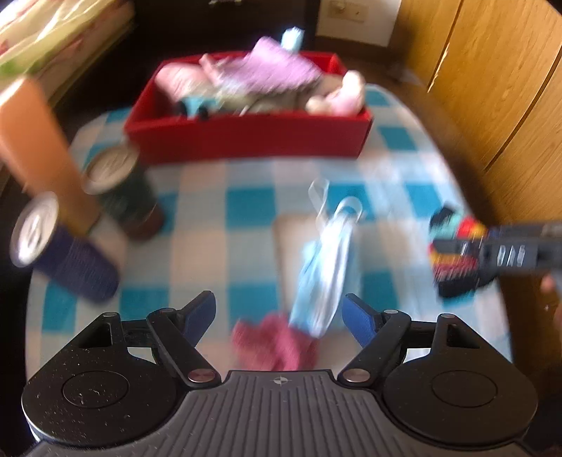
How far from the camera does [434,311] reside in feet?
0.772

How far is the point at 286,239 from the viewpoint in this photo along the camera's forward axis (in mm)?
263

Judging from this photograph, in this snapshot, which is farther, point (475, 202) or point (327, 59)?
point (475, 202)

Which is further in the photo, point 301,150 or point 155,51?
point 155,51

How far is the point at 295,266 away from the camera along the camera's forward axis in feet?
0.822

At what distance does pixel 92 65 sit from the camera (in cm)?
36.8

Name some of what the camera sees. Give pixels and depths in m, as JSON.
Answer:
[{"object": "light-blue pleated face mask", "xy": [325, 270], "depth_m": 0.200}]

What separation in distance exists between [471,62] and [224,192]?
81.8 centimetres

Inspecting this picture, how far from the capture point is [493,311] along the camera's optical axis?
237mm

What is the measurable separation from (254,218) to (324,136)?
0.408 feet

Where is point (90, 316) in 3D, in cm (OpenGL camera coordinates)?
(-19.0, -7.9, -20.5)

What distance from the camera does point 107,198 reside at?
17.8 cm

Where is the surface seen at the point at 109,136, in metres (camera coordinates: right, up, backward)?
(-0.266, 0.157, -0.324)

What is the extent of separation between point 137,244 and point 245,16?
0.709 metres

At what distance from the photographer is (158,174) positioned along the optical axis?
294 millimetres

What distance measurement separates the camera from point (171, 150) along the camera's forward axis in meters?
0.279

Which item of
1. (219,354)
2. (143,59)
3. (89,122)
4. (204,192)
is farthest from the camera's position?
(143,59)

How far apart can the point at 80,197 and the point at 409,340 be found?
0.979 feet
